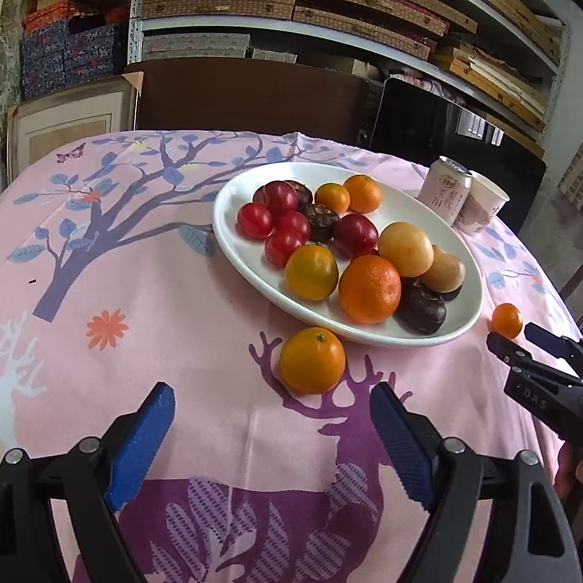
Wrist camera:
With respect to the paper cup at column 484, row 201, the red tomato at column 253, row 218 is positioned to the left in the frame.
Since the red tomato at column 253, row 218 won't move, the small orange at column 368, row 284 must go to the left in the image to meet it.
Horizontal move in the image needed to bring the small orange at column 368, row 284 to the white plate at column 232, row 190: left.
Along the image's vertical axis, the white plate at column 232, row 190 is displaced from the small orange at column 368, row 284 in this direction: up.
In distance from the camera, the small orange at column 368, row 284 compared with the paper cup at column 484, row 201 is closer.
